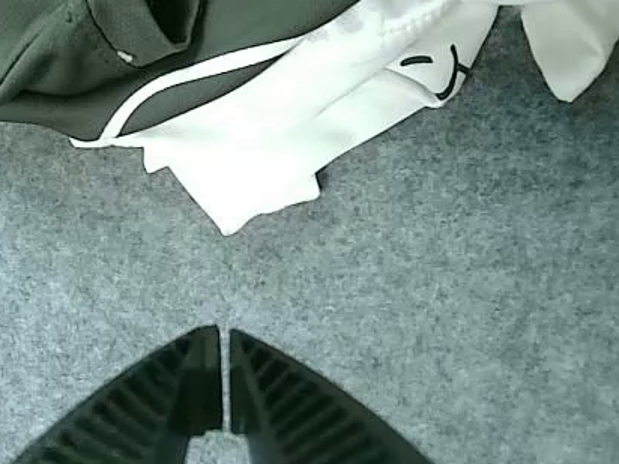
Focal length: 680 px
Prompt: Determine whether point (598, 263) or point (215, 50) is closer to the camera.
Response: point (215, 50)

Prompt: How far away from the viewer does point (407, 66) sit? Report lengths in cm.
Response: 21.0 centimeters

Prompt: Can you tell how far the olive shirt seen at (51, 3) is from the camera? Report lengths in cm.
Response: 19.5 centimeters

Prompt: How far does point (126, 11) lie from the point of view of this shot? Report lengths in cm.
Response: 18.6 centimeters

Prompt: Give the depth of the white shirt seen at (290, 116) relative to the camera. Report lengths in cm.
Response: 21.2 centimeters

